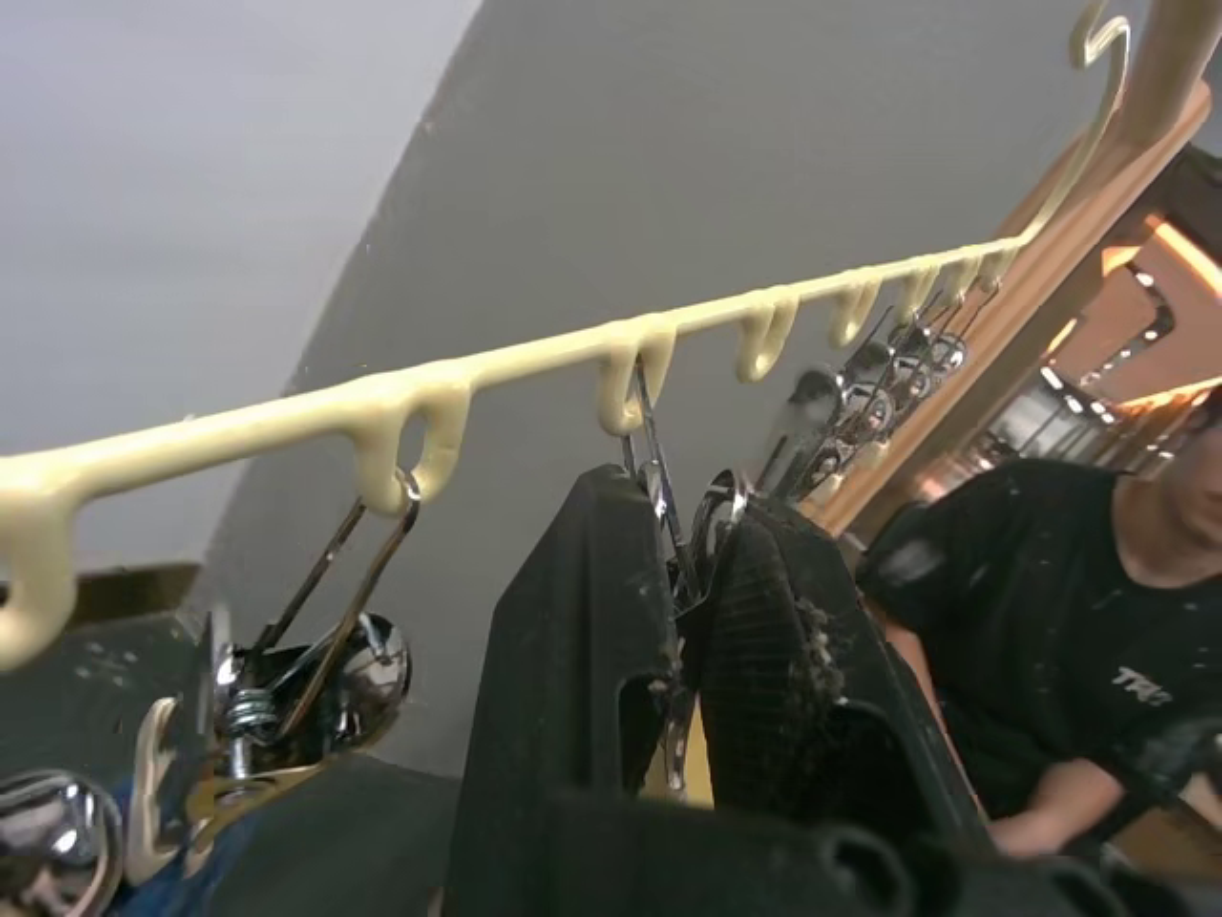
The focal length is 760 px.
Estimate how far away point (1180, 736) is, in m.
0.845
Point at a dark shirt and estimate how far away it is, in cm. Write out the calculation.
Location: (1062, 660)
Edge pixels: (979, 476), (1159, 790)
Span in pixels = √((1159 - 979)² + (790 - 476)²) = 362 px
Physical span ≈ 40.7 cm
Depth = focal length × physical span / span in pixels = 760 × 40.7 / 362 = 85.4 cm
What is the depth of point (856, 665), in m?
0.066
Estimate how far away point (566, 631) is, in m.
0.067
